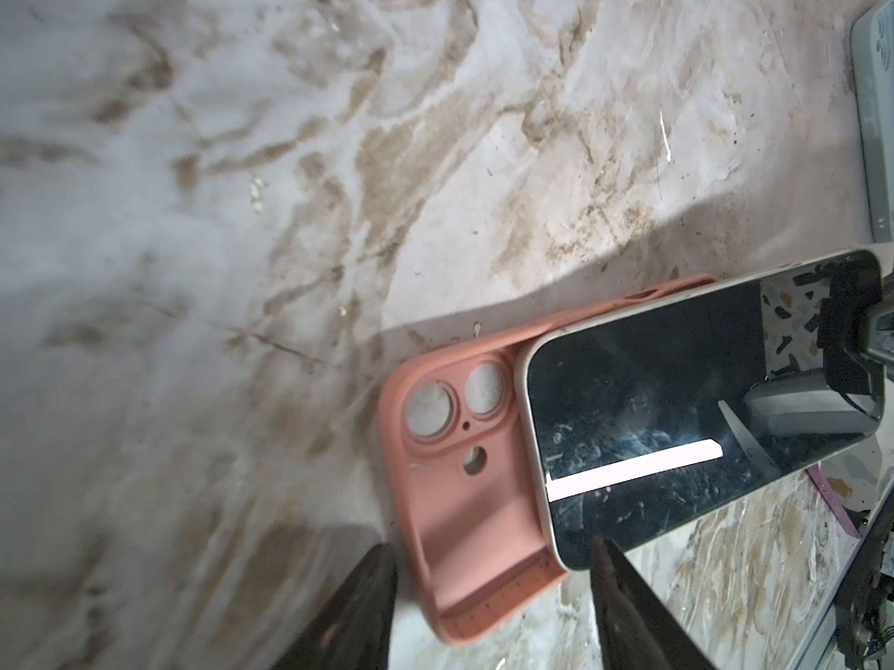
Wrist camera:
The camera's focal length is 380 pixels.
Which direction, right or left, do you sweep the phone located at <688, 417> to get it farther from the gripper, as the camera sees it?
Right.
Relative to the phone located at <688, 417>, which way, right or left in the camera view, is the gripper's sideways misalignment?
Left.
